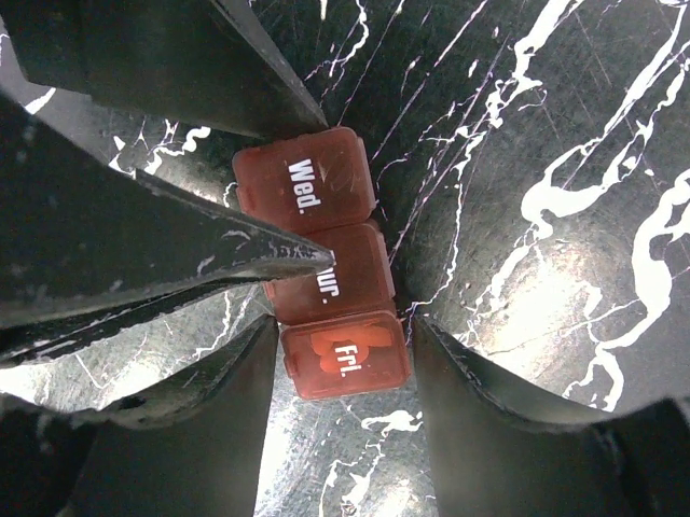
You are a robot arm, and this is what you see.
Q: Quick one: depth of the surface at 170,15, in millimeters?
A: 84 millimeters
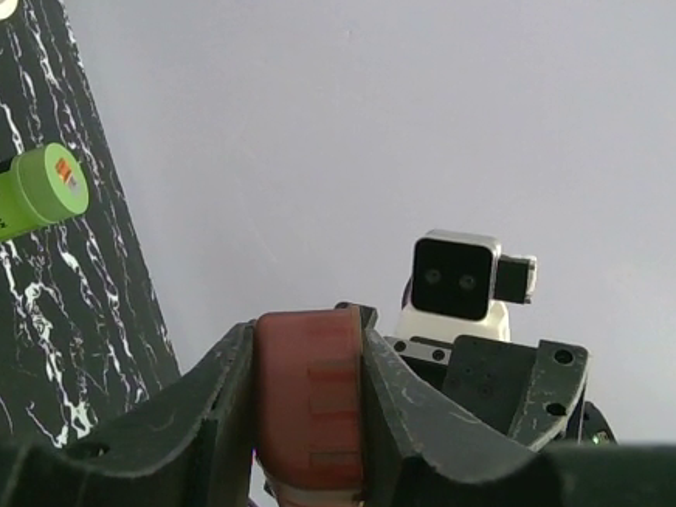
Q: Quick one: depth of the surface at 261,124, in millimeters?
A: 804 millimeters
